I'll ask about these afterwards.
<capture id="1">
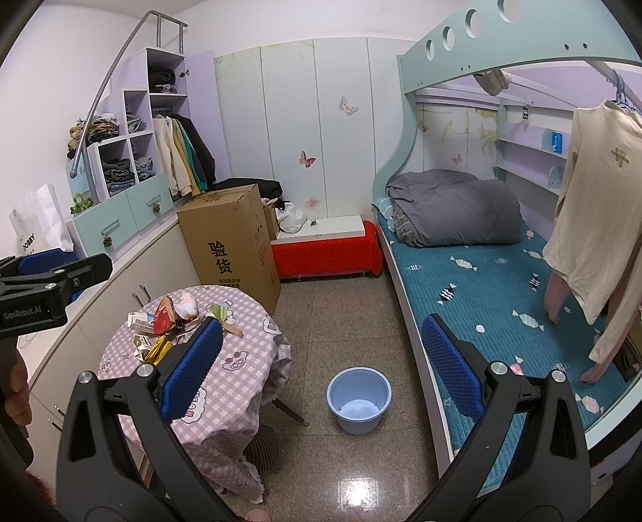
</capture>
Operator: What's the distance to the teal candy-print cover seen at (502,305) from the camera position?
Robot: 0.86 m
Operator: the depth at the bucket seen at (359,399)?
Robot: 0.99 m
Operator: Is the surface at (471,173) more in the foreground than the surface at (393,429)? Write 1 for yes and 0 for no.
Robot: 0
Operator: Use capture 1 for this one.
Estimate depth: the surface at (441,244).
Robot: 1.34 m
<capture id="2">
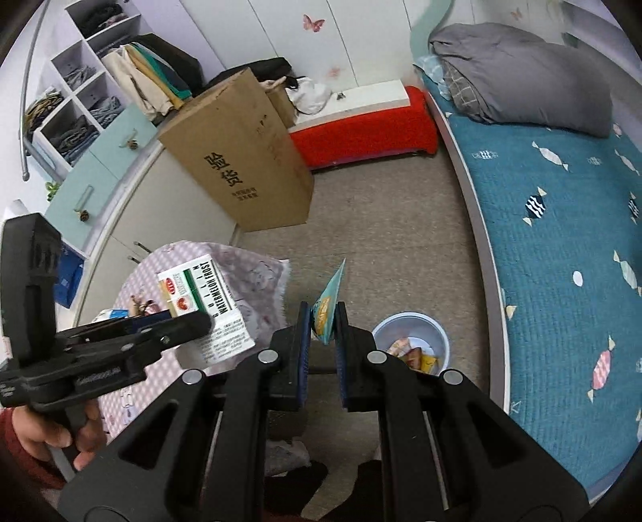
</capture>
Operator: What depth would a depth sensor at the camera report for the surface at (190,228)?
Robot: 1.15 m
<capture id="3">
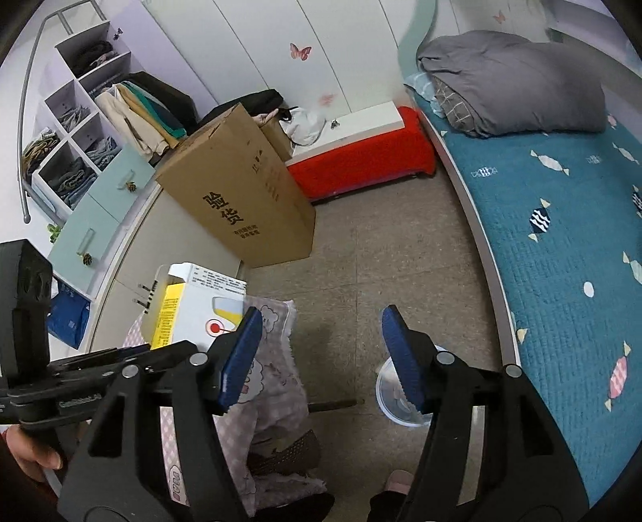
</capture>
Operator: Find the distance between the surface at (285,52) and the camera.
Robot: 1.07 m
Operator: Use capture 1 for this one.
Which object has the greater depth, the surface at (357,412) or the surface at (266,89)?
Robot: The surface at (266,89)
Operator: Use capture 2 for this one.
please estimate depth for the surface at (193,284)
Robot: 0.16 m
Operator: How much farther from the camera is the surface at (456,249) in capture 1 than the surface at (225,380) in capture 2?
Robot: 1.25 m
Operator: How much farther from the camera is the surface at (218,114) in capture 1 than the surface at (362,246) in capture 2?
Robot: 0.42 m
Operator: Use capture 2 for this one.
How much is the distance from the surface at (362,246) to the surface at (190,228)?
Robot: 0.88 m
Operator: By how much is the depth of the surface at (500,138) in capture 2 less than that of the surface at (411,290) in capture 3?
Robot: 0.35 m
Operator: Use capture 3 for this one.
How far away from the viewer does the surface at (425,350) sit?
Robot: 0.08 m
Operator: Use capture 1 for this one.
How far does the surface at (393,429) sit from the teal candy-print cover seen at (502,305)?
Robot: 0.73 m
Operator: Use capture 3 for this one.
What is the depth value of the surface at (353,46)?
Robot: 1.03 m
